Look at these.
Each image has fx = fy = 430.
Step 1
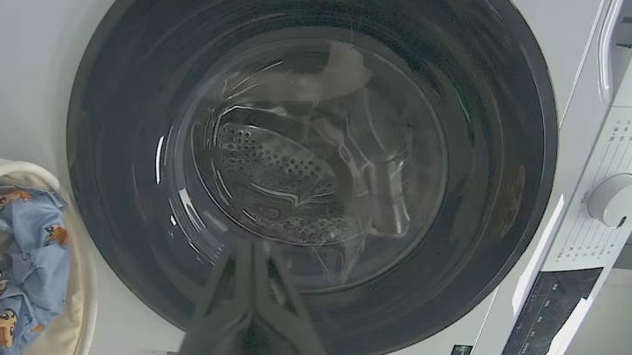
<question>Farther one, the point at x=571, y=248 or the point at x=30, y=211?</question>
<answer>point at x=571, y=248</answer>
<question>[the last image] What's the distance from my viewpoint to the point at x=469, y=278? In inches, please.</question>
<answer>19.8</answer>
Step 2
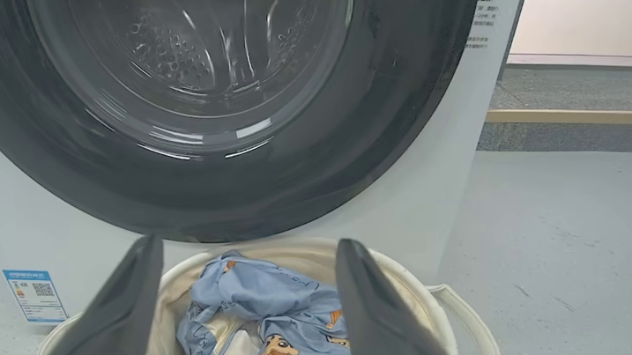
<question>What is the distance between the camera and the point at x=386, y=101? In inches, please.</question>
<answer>16.4</answer>
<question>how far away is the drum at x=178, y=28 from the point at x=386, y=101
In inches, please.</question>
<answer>8.8</answer>
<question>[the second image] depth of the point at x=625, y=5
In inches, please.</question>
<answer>56.5</answer>
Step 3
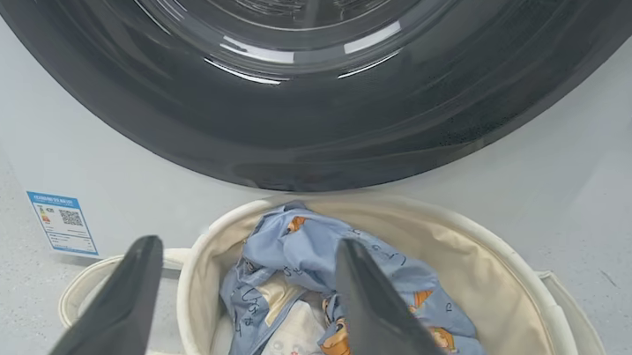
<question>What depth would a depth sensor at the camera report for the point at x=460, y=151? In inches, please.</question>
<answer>14.4</answer>
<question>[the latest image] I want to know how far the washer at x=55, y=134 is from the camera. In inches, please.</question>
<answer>16.6</answer>
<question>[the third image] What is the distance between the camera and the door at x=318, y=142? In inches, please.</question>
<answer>14.8</answer>
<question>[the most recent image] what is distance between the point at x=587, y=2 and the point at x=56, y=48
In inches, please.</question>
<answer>15.1</answer>
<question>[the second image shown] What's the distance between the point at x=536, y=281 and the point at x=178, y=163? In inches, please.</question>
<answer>26.4</answer>
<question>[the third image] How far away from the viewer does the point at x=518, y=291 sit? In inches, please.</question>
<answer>15.2</answer>
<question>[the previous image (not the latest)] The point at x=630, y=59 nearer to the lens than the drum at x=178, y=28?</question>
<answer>No</answer>
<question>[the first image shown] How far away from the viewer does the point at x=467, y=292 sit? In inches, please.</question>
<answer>20.0</answer>
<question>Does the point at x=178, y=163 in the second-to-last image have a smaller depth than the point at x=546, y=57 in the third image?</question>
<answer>No</answer>
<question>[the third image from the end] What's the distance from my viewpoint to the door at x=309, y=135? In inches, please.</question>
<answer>19.4</answer>
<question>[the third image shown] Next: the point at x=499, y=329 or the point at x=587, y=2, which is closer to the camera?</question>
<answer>point at x=587, y=2</answer>
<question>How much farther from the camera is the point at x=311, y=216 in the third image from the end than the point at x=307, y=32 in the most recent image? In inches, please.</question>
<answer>5.8</answer>
